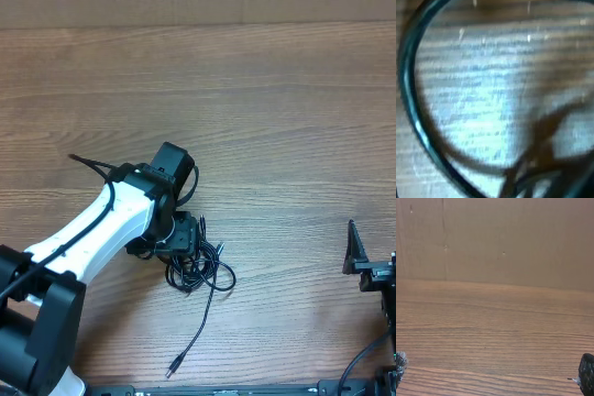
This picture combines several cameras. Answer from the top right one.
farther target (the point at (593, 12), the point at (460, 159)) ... the point at (460, 159)
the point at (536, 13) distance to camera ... 9.9 cm
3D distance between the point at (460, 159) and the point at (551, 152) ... 3.3 cm
